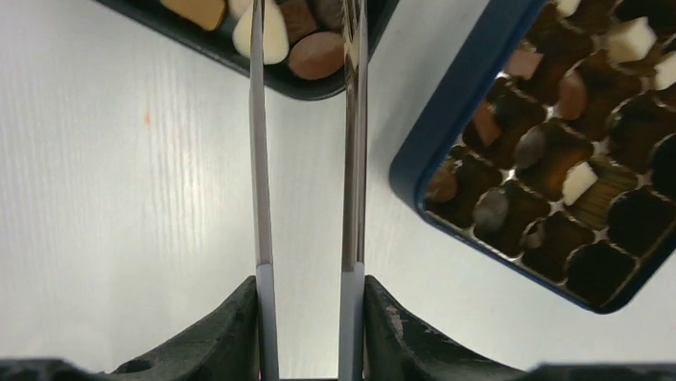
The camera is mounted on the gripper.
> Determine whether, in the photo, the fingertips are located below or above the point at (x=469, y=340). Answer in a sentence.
The fingertips appear above the point at (x=469, y=340) in the photo.
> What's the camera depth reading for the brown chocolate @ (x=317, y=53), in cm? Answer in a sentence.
That's 24.1 centimeters.
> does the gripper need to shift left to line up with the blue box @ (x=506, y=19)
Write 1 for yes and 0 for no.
0
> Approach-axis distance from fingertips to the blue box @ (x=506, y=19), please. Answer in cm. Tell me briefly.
Around 15.2 centimeters to go.
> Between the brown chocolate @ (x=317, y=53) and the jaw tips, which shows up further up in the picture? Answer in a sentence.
The brown chocolate @ (x=317, y=53) is further up in the picture.
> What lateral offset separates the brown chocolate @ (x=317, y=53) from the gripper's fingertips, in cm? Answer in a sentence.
My estimate is 0.3 centimeters to the right.
